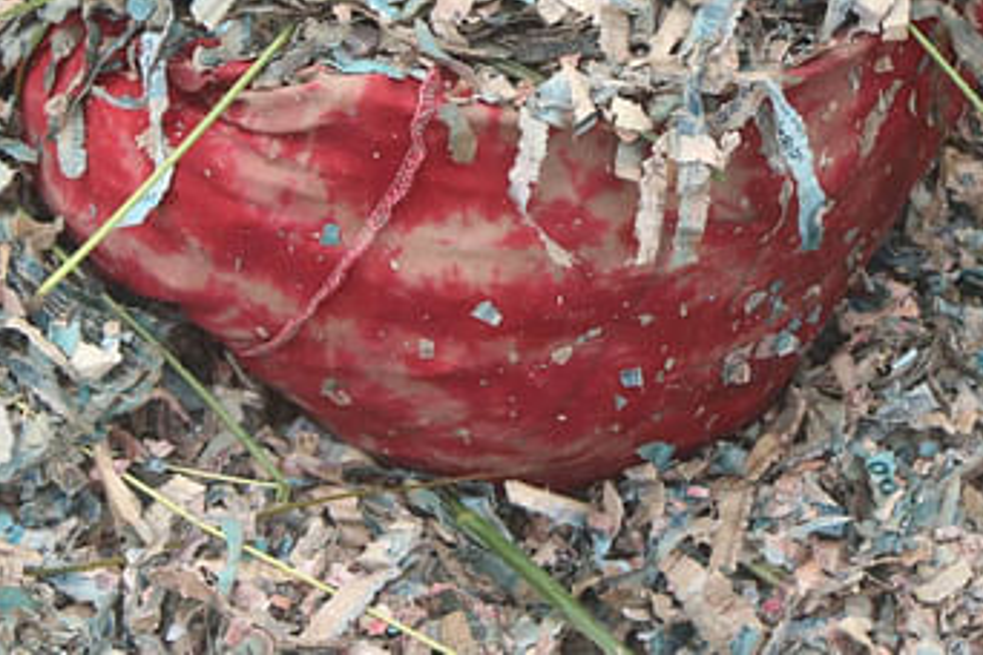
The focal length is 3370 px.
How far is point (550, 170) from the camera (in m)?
0.930
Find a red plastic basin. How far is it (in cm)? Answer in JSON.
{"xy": [504, 277], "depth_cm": 94.4}
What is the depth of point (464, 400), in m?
0.974
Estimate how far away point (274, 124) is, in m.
0.939
